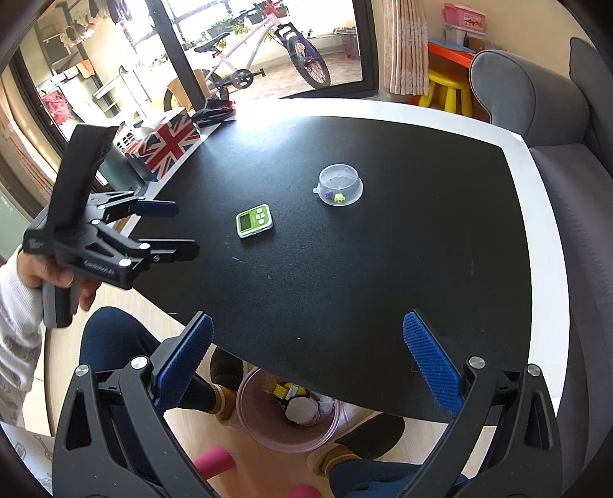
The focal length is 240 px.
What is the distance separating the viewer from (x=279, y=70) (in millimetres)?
2014

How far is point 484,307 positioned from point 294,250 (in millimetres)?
223

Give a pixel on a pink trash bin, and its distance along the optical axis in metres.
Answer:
(287, 414), 0.500 metres

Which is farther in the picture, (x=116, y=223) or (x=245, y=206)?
(x=116, y=223)

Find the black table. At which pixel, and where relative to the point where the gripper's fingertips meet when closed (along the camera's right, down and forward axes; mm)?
[345,276], offset (39, -8, 113)

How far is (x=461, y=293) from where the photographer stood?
0.20 metres

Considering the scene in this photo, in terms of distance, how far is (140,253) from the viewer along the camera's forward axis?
0.14 metres

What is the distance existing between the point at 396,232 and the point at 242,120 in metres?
0.46

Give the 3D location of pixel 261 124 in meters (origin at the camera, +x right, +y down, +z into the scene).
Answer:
(-0.097, -0.273, 0.460)

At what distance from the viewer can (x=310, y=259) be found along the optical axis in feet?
0.86

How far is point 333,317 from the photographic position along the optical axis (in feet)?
0.73

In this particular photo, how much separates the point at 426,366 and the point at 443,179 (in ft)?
0.94

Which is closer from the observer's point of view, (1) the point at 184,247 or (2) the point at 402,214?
(1) the point at 184,247

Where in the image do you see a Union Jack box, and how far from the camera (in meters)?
[165, 148], 0.424 meters

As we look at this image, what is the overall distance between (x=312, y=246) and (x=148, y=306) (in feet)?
3.07

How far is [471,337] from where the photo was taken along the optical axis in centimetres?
17.7

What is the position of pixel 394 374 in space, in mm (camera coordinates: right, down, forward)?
(79, 113, 181)

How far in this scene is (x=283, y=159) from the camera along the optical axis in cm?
36.8

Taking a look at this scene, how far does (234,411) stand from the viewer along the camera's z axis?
19.32 inches

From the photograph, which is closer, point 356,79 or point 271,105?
point 271,105
